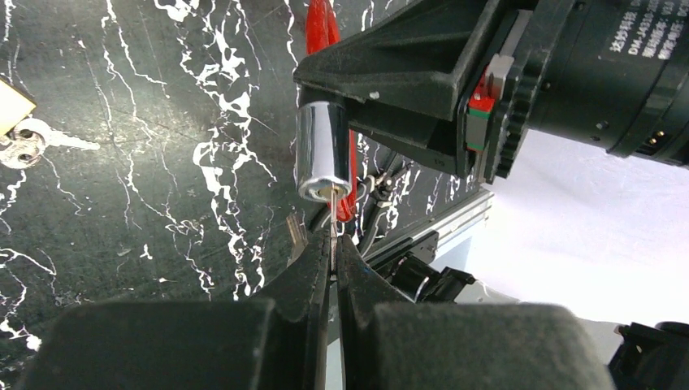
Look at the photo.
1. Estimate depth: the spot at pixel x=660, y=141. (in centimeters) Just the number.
12.4
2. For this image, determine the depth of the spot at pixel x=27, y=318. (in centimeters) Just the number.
26.0
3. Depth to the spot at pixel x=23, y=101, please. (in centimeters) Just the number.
20.2
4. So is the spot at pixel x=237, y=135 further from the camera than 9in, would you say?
Yes
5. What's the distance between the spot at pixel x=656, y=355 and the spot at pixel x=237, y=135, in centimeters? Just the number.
38.7
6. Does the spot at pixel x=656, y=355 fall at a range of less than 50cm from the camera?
Yes
